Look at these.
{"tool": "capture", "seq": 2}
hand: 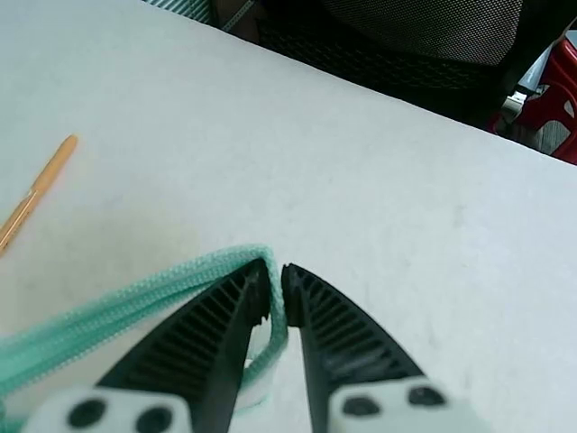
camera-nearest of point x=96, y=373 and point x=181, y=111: point x=96, y=373
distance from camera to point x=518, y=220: 0.332 m
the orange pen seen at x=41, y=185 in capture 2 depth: 0.305 m
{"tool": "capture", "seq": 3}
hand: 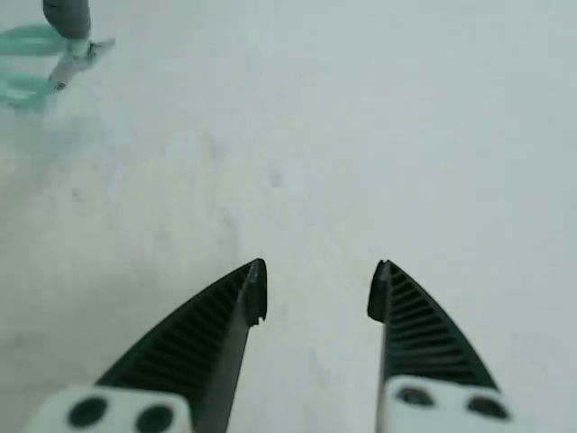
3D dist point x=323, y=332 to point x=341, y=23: 0.209 m
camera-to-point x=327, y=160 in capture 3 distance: 0.235 m
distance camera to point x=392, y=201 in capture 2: 0.328 m
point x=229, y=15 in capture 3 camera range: 0.270 m
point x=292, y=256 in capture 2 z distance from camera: 0.303 m
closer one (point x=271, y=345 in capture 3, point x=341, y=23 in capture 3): point x=271, y=345 in capture 3
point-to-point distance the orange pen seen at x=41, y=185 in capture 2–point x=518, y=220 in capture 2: 0.373 m
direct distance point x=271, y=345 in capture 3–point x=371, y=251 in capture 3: 0.071 m
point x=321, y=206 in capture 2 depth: 0.321 m
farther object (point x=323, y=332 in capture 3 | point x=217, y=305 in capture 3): point x=323, y=332 in capture 3
